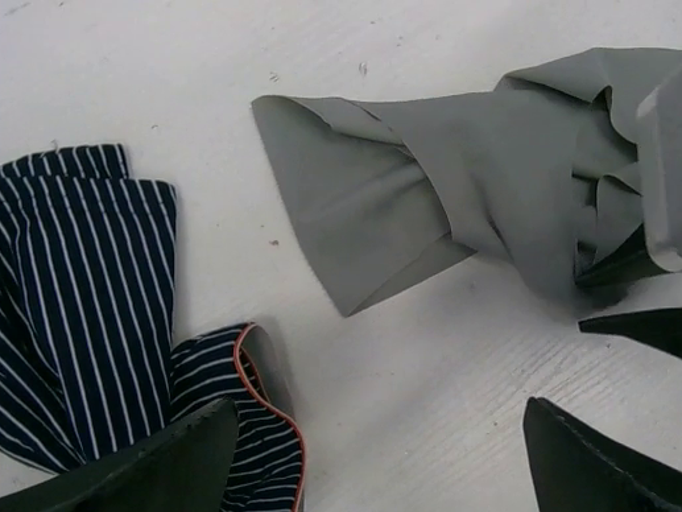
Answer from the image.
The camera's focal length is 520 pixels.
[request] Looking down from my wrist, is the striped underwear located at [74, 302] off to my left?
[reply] yes
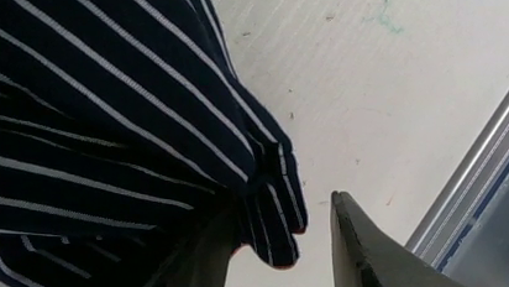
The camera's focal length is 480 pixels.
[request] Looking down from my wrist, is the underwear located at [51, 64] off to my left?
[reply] yes
